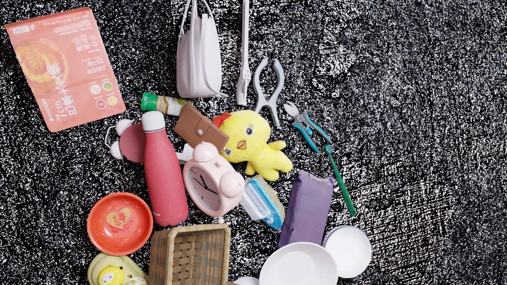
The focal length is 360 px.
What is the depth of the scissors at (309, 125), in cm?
87.5
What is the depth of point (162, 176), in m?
0.712
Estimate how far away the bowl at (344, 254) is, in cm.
85.7
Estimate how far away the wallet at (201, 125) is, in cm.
78.7
